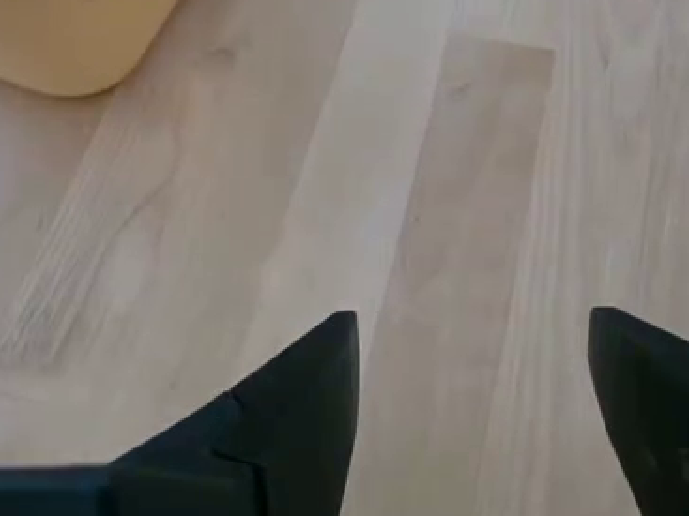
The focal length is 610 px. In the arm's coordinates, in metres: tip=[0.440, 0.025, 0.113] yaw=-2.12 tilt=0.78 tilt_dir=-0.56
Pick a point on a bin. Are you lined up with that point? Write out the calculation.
Bin: at (53, 34)
Spot straight below the gripper: (442, 410)
Gap right in the picture ~ -0.141 m
Gap up in the picture ~ 0.125 m
Picture right, in the arm's axes = (cos(yaw), sin(yaw)) = (cos(-2.12), sin(-2.12)) = (-0.522, -0.853)
Picture up, in the arm's axes = (-sin(yaw), cos(yaw)) = (0.853, -0.522)
Move = gap right * picture right + gap up * picture up = -0.141 * (-0.522, -0.853) + 0.125 * (0.853, -0.522) = (0.180, 0.055) m
Goal = tip + move = (0.440, 0.025) + (0.180, 0.055) = (0.620, 0.080) m
Length of the move = sqrt(0.180**2 + 0.055**2) = 0.188 m
Lined up (within 0.02 m)? 0.188 >= 0.02, so no
